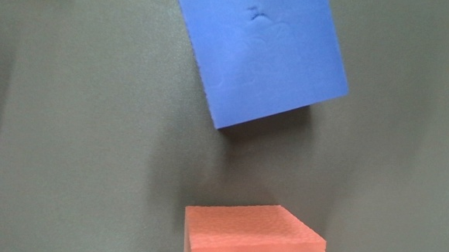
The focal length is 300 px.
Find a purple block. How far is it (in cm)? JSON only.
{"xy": [262, 31], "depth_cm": 12.2}
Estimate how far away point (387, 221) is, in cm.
19.7
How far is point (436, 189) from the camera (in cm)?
19.8
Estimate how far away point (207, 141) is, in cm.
18.2
